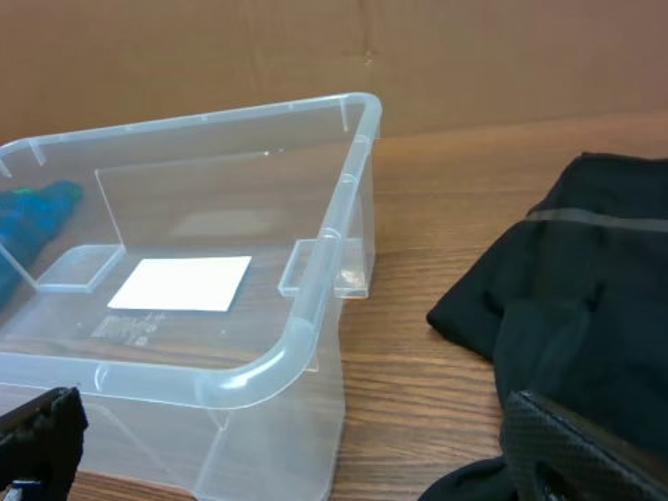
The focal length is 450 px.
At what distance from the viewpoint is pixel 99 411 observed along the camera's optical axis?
19.1cm

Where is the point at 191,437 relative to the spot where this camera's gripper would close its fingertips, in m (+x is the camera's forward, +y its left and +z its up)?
(0.100, 0.054, -0.049)

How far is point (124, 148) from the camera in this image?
0.407 m

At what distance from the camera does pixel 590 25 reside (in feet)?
1.689

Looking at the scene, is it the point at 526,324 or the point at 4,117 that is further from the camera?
the point at 4,117

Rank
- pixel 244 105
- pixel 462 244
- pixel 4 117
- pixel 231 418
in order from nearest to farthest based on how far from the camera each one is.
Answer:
pixel 231 418 < pixel 462 244 < pixel 244 105 < pixel 4 117

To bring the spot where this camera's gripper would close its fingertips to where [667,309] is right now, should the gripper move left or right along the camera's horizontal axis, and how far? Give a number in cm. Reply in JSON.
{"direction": "right", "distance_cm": 17.0}

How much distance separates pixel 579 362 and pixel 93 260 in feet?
1.479

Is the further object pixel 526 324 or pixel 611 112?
pixel 611 112

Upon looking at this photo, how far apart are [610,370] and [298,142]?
265 mm

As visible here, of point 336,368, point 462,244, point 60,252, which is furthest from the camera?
point 60,252

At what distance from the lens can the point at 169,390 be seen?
0.153 metres

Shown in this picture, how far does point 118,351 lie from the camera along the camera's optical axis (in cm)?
35.1

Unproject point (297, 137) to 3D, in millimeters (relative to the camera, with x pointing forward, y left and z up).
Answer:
(374, 31, 94)

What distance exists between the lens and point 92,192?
44.6cm

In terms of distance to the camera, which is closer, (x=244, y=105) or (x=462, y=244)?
(x=462, y=244)

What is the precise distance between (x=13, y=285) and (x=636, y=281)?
1.678ft

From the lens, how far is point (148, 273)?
1.416 ft

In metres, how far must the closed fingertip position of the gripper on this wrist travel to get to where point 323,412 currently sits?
0.152

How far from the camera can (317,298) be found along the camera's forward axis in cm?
17.7

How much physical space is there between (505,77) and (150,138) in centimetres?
41.8

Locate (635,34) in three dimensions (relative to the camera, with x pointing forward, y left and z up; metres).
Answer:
(0.513, -0.323, 0.233)

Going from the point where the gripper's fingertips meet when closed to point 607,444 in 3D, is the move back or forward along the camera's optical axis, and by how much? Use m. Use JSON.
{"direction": "back", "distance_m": 0.023}

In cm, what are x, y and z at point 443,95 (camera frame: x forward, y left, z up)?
(58.0, -13.6, 19.5)

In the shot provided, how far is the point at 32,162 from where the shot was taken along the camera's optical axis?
1.416ft

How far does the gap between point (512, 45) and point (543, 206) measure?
0.877ft

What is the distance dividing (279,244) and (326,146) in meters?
0.112
